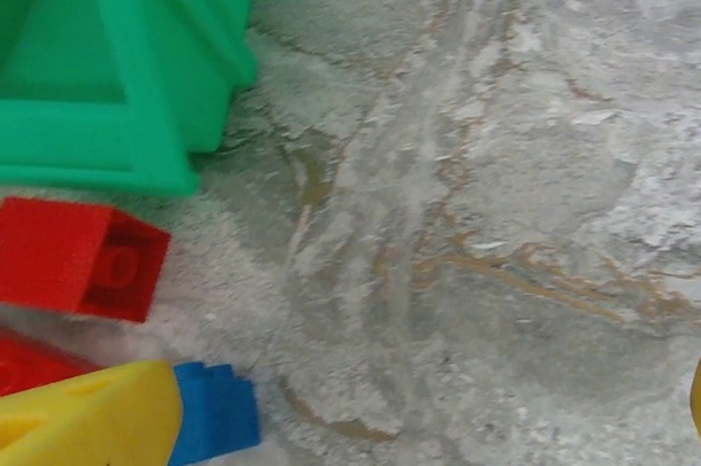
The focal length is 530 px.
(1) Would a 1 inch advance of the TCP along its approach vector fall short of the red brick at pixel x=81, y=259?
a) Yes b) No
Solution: a
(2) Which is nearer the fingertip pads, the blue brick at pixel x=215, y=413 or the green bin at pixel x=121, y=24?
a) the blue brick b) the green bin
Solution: a
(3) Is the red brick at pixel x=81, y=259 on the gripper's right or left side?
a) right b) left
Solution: b
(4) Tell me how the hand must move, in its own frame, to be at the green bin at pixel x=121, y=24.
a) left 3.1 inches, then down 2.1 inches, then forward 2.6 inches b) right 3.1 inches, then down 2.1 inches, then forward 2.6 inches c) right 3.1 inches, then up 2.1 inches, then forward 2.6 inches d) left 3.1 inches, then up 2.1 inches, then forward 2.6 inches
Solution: d
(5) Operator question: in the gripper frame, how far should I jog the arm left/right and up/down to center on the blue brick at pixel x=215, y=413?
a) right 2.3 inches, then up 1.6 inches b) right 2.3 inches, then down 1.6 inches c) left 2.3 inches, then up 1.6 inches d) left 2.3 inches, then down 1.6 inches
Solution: d
